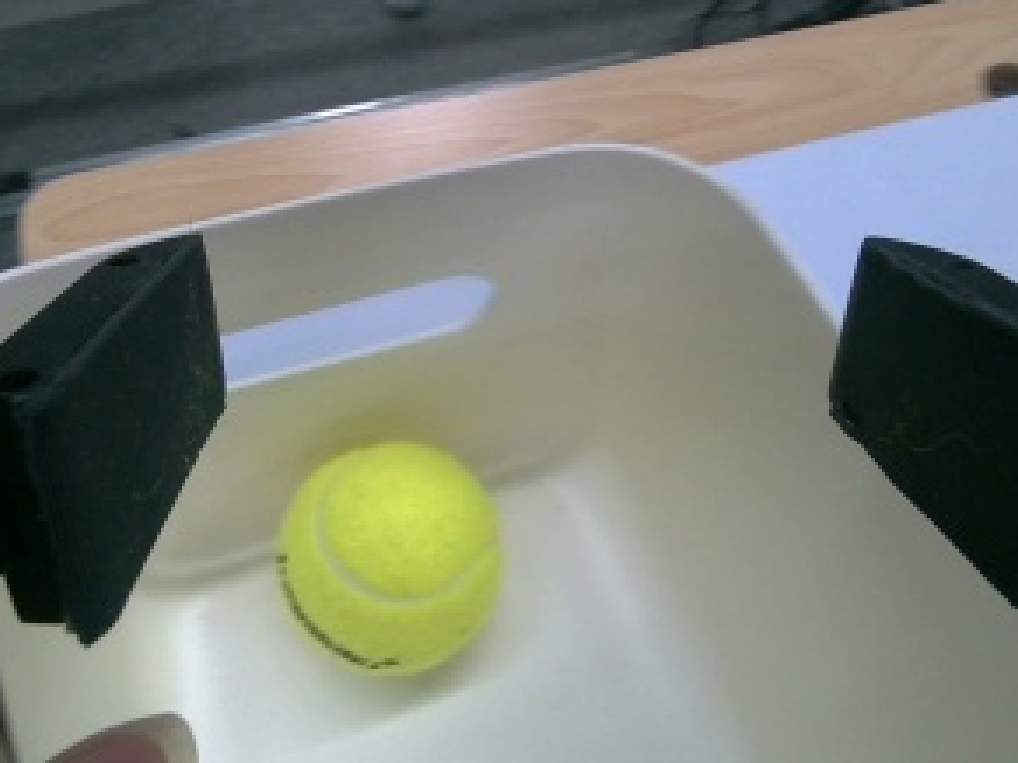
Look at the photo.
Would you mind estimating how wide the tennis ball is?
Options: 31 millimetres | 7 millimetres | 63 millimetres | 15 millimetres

63 millimetres

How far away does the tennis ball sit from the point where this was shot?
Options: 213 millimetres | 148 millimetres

213 millimetres

